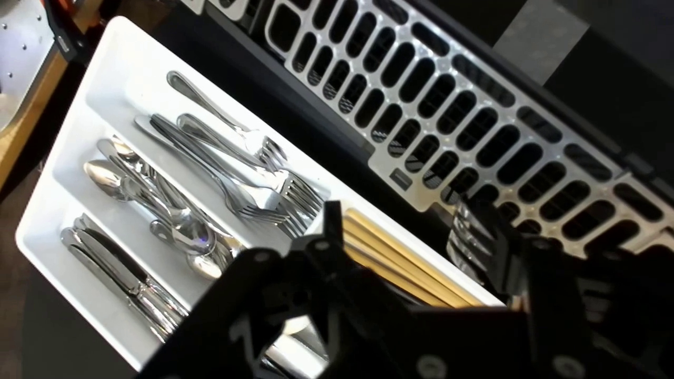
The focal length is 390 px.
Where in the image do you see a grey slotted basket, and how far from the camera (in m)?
[416,192], 0.204 m

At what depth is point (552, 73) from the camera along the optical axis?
294mm

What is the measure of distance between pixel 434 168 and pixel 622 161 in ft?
0.256

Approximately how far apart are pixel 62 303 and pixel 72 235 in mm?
102

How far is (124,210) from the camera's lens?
1.391ft

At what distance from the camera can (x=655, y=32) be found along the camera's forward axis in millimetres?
273

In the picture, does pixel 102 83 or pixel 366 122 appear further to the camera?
pixel 102 83

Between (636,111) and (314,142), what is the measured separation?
251mm

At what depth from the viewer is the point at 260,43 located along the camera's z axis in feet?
0.760

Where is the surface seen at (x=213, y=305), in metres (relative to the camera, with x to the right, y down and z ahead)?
(-0.031, 0.028, 0.095)

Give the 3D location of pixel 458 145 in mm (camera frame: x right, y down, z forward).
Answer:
(57, -22, 186)

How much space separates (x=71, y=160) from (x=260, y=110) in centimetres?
22.4

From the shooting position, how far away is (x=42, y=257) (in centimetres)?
43.4

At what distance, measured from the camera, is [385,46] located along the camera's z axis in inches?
7.45

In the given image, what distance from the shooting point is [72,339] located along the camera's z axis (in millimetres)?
486

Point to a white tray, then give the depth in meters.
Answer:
[113,79], 0.398 meters

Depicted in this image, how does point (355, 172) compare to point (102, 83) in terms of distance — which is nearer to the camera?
point (355, 172)

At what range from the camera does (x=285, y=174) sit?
36.2 centimetres

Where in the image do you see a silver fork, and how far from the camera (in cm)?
(466,234), 17.1 cm

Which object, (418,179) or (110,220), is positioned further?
(110,220)
